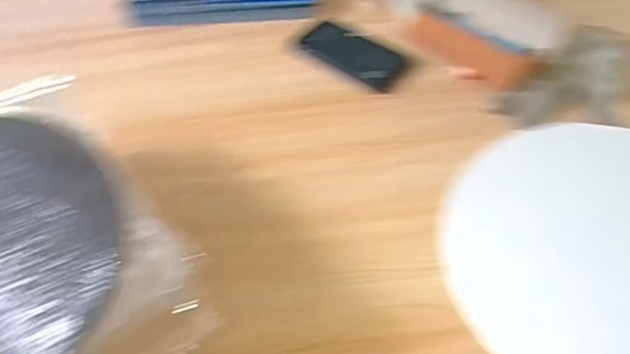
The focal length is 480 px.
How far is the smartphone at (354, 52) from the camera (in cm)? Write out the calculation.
Edges: (310, 29), (400, 78)
Physical size across the line of sight ≈ 13.1 cm
Apparent size = √((400 − 310)² + (78 − 29)²) = 102 px
Distance = focal length × physical size ÷ apparent size = 480 × 13.1 ÷ 102 = 61.6 cm
